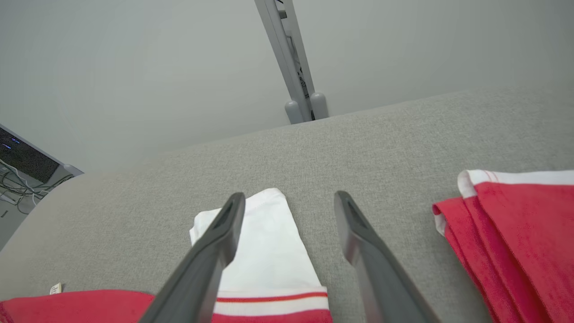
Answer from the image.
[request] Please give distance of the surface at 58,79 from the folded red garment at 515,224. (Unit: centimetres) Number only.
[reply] 93.1
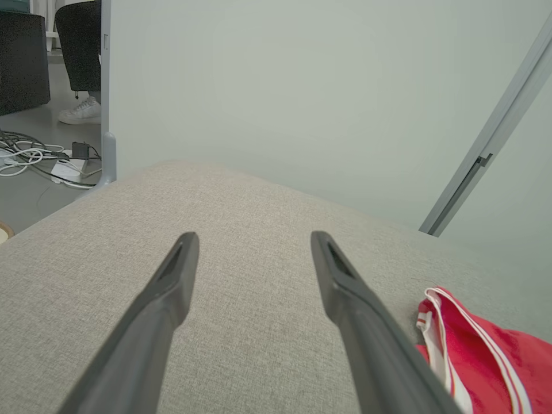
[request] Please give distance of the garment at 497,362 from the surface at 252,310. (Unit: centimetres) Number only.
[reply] 20.2
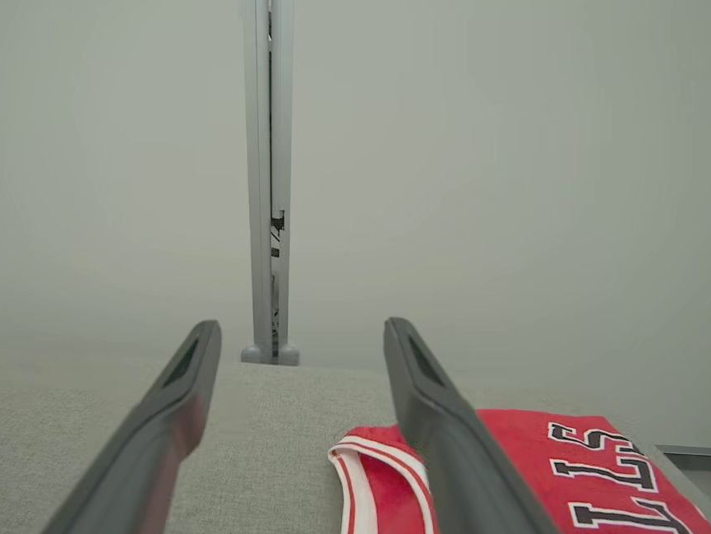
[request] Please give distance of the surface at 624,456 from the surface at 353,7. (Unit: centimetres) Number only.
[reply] 62.7
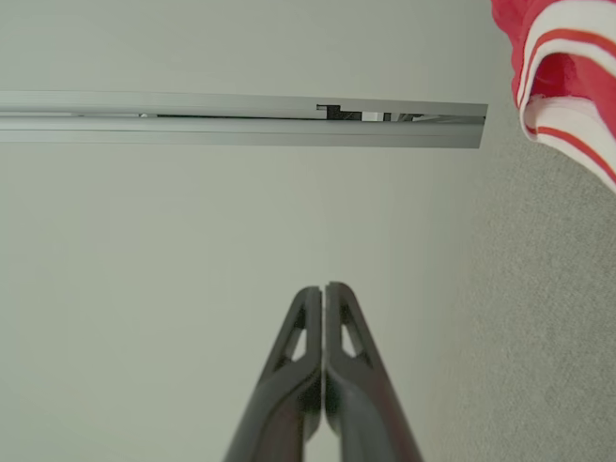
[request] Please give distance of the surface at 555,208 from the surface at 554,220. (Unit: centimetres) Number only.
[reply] 0.6
